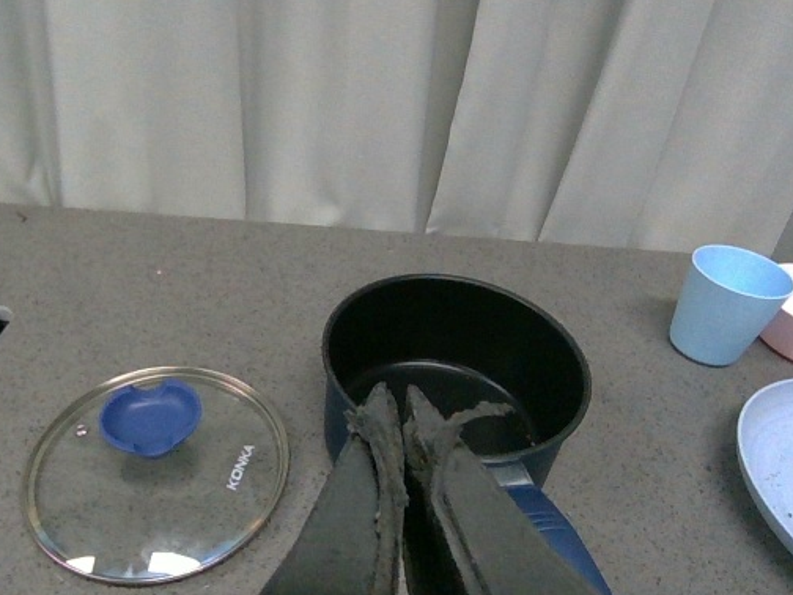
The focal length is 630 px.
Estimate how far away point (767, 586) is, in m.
0.375
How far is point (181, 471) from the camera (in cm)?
41.4
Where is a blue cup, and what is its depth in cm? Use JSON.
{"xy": [733, 291], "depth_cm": 49.1}
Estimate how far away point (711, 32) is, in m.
0.572
